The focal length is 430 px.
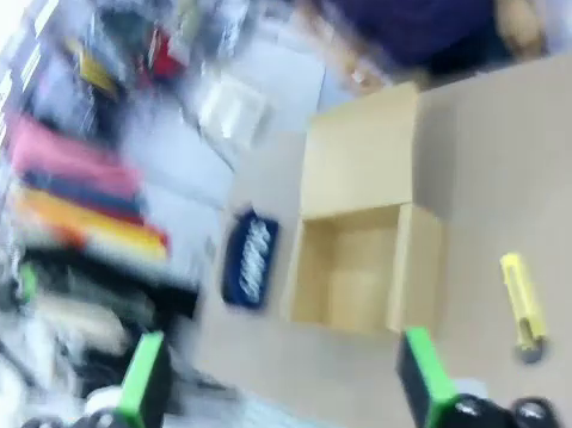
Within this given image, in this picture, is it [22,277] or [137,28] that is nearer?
[22,277]

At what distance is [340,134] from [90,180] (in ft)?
5.480

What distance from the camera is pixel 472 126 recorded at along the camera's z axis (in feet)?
2.075

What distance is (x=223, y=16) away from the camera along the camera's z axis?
4.103 m

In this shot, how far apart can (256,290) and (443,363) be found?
468mm

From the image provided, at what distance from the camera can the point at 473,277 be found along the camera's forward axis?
21.94 inches

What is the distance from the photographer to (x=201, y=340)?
1082mm

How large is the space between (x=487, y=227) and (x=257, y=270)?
20.34 inches

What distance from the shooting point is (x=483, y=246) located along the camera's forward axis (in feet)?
1.836

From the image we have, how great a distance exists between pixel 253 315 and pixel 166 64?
4011 mm

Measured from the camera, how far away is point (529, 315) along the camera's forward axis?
466 millimetres

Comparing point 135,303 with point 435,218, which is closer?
point 435,218

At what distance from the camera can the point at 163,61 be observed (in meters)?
4.271

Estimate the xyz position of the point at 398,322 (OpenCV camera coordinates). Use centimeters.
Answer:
(14.6, 14.1, 53.8)

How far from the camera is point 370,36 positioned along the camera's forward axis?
31.50 inches

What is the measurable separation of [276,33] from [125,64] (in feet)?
5.524

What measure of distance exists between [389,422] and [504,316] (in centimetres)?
23.3

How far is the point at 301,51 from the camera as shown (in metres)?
3.005

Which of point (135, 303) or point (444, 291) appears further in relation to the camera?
point (135, 303)

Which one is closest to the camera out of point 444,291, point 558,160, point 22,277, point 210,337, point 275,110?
point 558,160

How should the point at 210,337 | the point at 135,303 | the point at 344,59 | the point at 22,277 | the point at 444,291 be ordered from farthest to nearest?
the point at 135,303
the point at 22,277
the point at 210,337
the point at 344,59
the point at 444,291

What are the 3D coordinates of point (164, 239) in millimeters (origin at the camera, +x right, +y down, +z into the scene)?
(-605, 124, 2091)

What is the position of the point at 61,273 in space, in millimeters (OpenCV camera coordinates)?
(-1058, 281, 1841)
